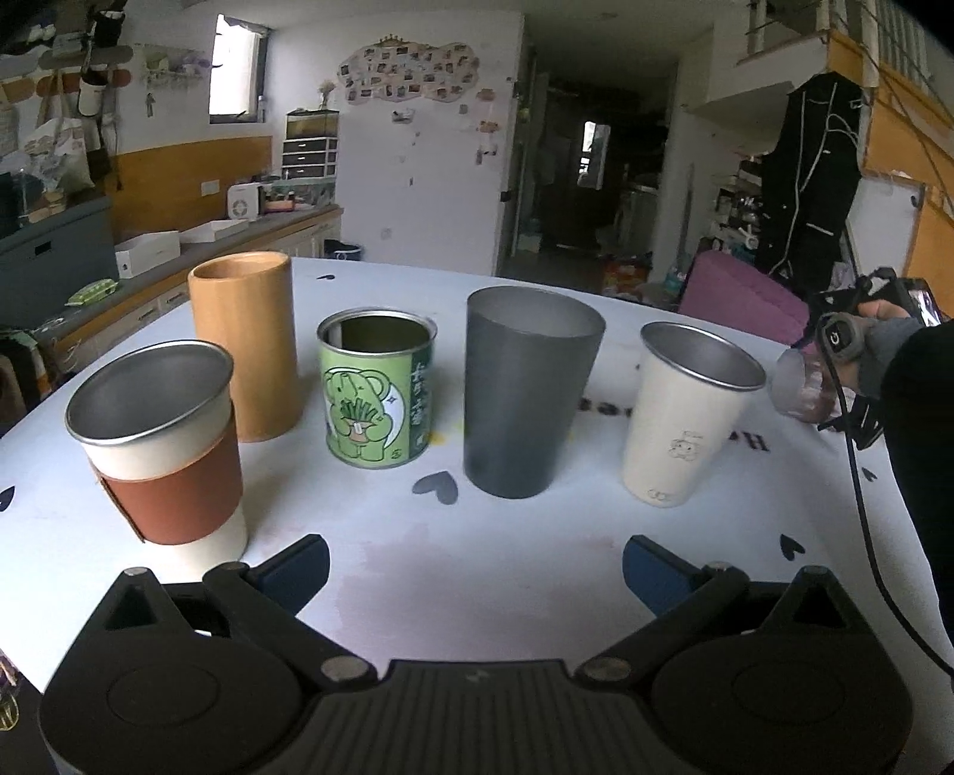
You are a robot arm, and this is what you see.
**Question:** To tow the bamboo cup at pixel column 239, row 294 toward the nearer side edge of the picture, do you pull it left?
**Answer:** yes

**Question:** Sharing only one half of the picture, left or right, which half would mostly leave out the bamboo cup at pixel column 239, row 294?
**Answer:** right

